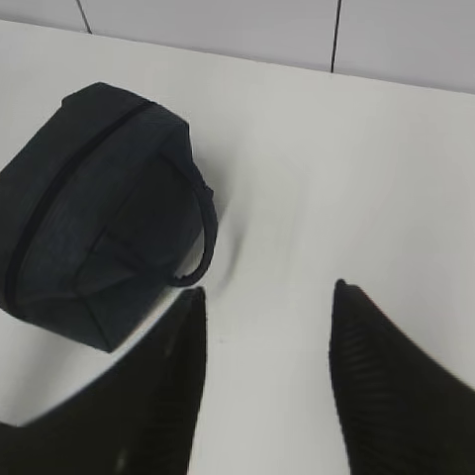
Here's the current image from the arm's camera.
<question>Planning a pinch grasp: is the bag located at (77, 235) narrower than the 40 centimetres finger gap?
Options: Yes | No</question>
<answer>Yes</answer>
